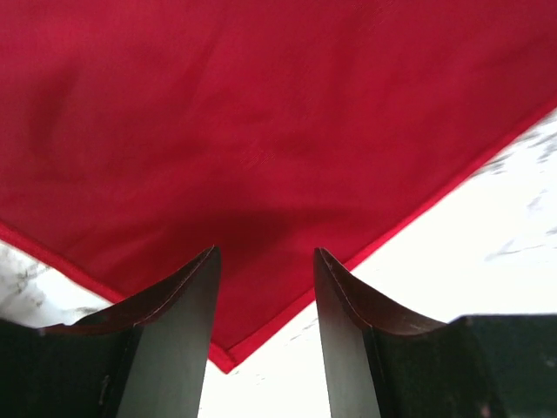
less depth (the surface at (x=256, y=84) vs the surface at (x=347, y=158)):
the surface at (x=256, y=84)
Euclidean distance the surface at (x=437, y=50) to the surface at (x=196, y=366):
0.161 m
which nearer the surface at (x=399, y=322) or the surface at (x=502, y=259):
the surface at (x=399, y=322)
